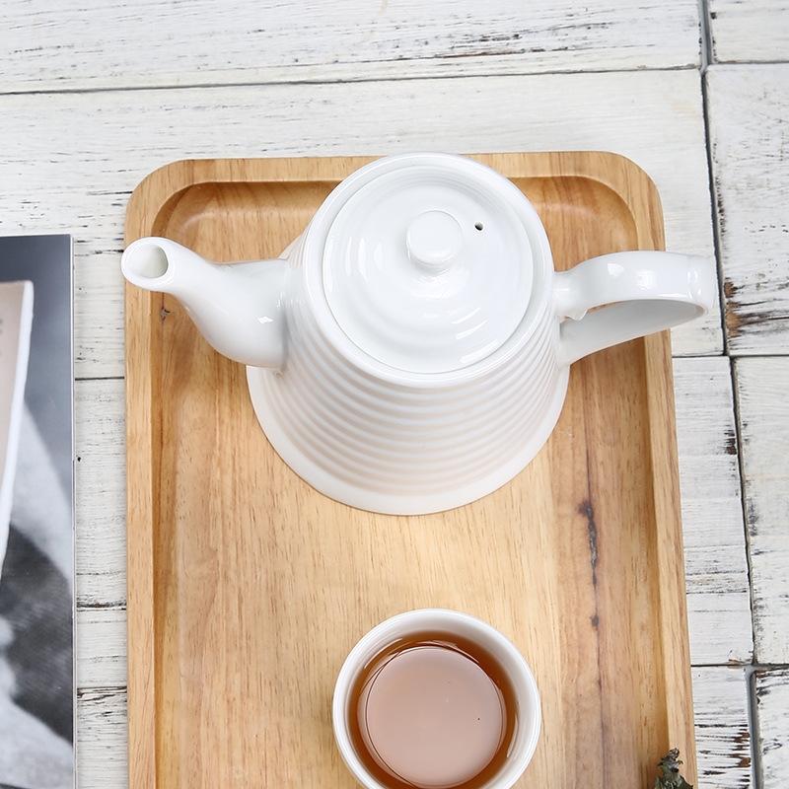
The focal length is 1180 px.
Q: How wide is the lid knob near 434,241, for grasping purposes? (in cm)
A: ~2.0 cm
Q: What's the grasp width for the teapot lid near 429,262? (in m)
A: ~0.075 m
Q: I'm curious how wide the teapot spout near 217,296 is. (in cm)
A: ~2.8 cm
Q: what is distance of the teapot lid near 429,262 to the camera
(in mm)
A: ~387 mm
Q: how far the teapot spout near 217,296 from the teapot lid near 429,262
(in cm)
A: ~7.7 cm
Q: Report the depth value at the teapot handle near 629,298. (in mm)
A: ~402 mm
